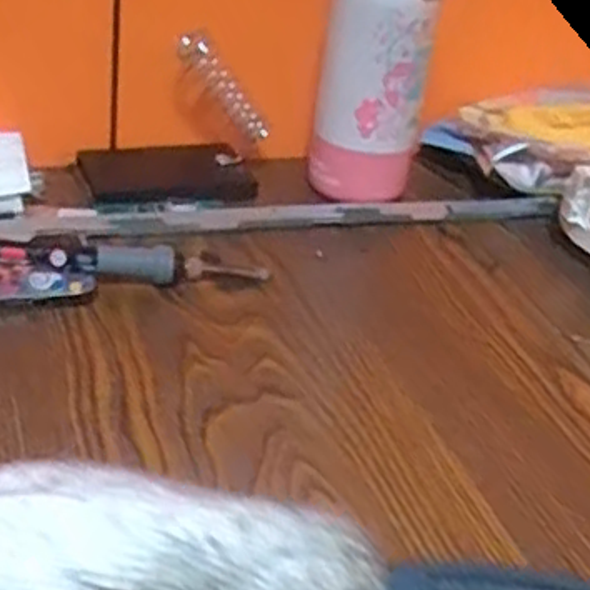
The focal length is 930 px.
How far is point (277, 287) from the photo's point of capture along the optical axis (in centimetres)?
54.2

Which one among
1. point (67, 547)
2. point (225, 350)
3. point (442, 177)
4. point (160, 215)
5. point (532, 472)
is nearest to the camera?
point (67, 547)

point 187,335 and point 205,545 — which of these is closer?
point 205,545

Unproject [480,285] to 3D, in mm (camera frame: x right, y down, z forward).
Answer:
(113, -6, 573)

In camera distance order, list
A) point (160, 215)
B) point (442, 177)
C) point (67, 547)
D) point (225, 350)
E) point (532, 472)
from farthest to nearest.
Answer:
point (442, 177), point (160, 215), point (225, 350), point (532, 472), point (67, 547)

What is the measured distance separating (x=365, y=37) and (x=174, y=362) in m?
0.236

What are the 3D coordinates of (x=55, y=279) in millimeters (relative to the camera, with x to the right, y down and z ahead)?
(-130, -9, 501)

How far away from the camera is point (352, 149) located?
610 millimetres

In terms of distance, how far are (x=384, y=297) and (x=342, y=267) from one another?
0.039 metres

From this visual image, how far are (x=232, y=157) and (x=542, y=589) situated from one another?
46.2cm

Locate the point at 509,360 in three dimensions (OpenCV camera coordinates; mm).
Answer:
(115, 35, 508)

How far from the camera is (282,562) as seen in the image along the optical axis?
19.6cm

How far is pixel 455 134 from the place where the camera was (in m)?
0.675

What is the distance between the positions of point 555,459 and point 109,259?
254mm

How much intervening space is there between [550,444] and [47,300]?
26.9 centimetres

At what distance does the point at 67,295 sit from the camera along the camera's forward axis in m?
0.504

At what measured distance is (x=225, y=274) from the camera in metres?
0.540

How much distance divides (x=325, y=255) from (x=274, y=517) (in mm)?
380

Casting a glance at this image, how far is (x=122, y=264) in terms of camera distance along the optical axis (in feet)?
1.683

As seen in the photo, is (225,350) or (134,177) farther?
(134,177)

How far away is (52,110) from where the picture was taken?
721mm

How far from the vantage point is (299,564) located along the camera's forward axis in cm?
19.6

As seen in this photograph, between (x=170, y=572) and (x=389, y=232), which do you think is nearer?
(x=170, y=572)
